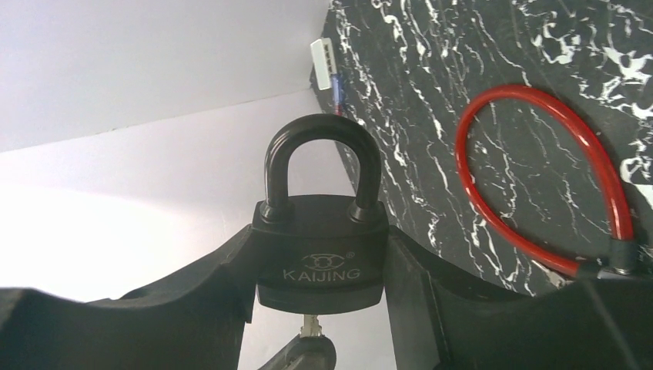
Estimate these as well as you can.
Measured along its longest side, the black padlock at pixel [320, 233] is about 79 mm.
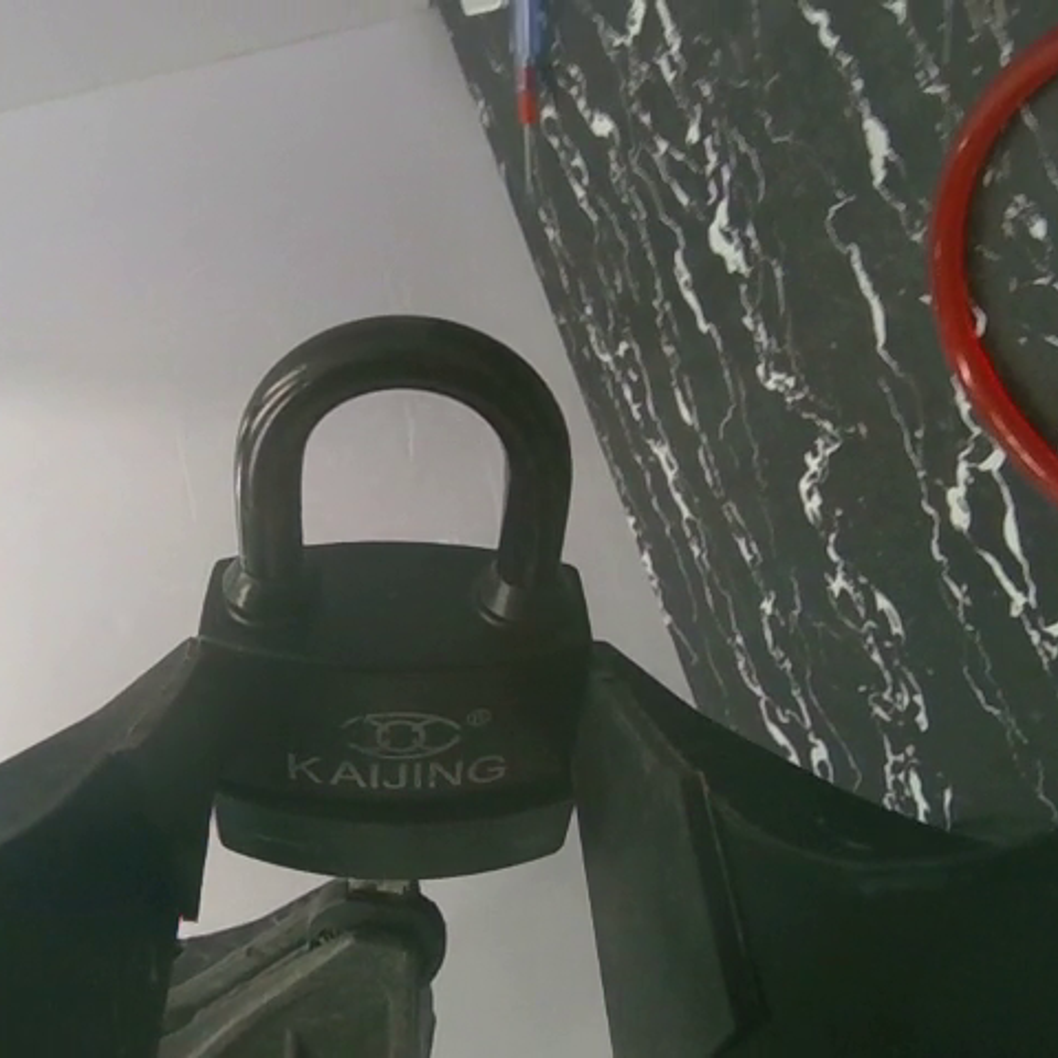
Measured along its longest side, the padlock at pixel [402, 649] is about 80 mm.
